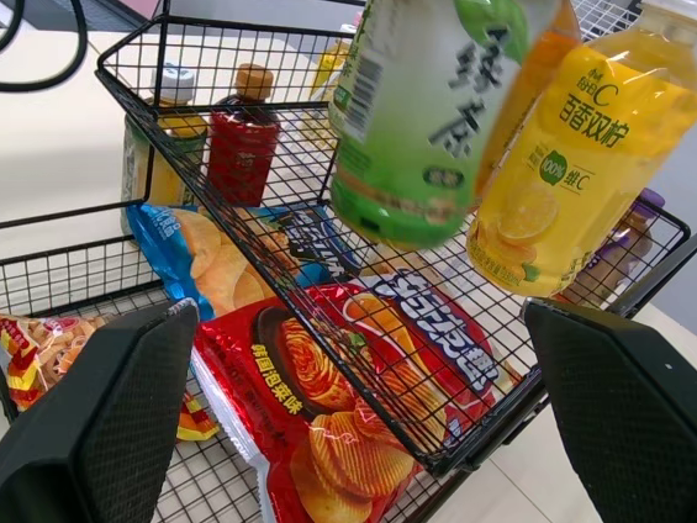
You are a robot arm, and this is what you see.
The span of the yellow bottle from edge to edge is 60 millimetres.
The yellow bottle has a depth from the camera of 208 millimetres.
